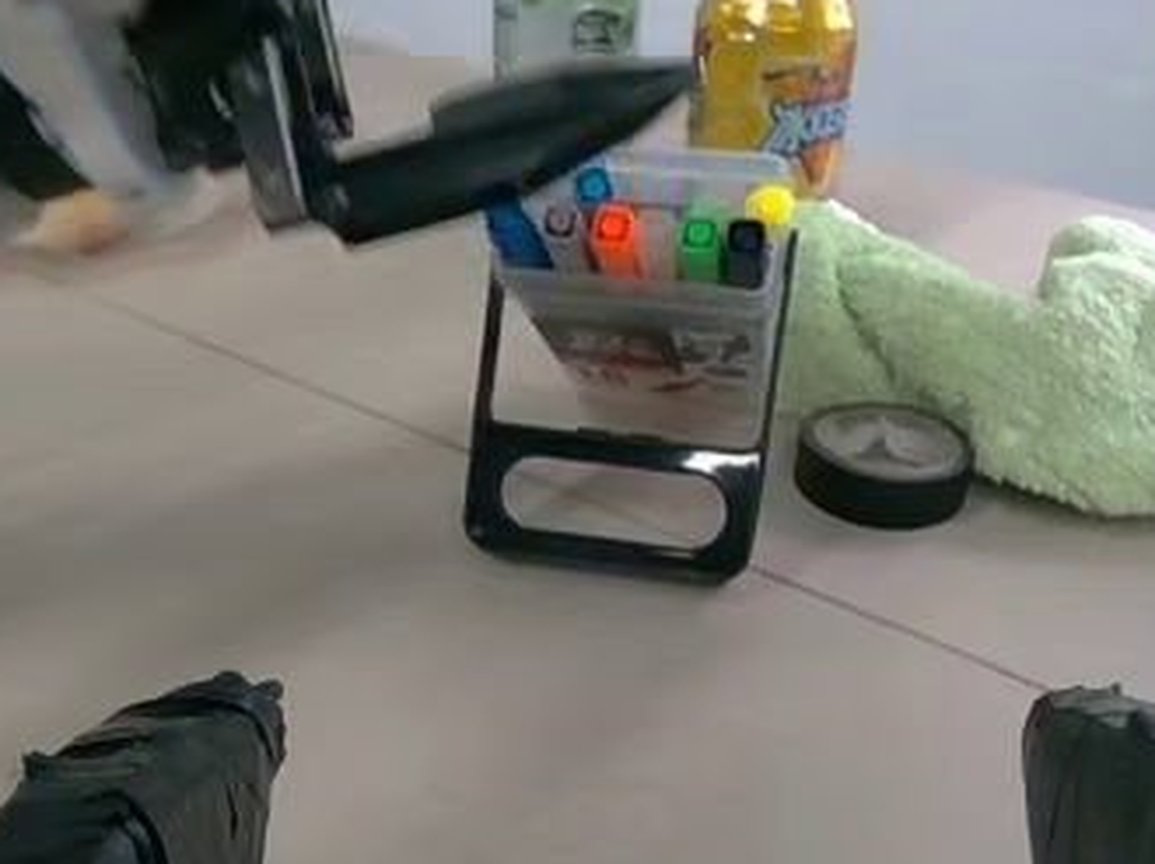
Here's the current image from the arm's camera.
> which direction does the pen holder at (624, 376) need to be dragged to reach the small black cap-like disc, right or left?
right
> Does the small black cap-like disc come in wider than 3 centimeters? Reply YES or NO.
YES
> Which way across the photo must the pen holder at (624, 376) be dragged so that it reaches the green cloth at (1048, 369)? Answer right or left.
right
